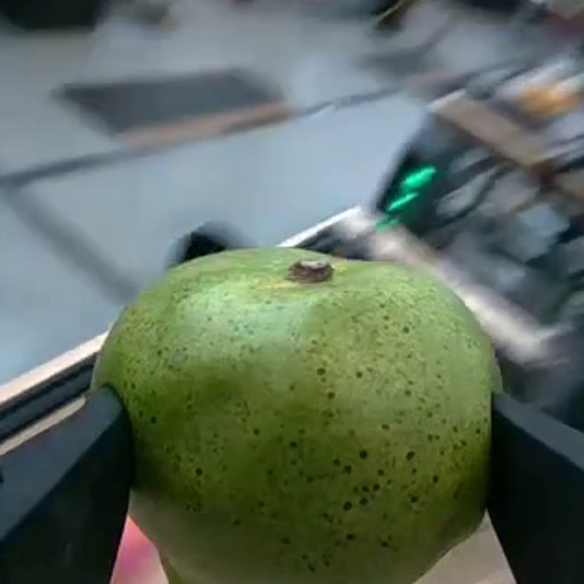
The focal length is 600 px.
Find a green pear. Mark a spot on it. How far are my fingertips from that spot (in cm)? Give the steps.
Where the fingertips would meet: at (317, 423), depth: about 11.0 cm
Green pear: at (295, 425), depth: about 8.7 cm
Ahead = object depth - fingertip depth = 8.7 - 11.0 = -2.3 cm
Right of the fingertips: about -0.5 cm
Down from the fingertips: about -0.3 cm
Total distance = sqrt(ahead^2 + right^2 + down^2) = sqrt((-2.3)^2 + (-0.5)^2 + (-0.3)^2) = 2.4 cm
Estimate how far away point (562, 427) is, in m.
0.088
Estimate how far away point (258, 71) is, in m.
3.611
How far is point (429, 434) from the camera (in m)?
0.089
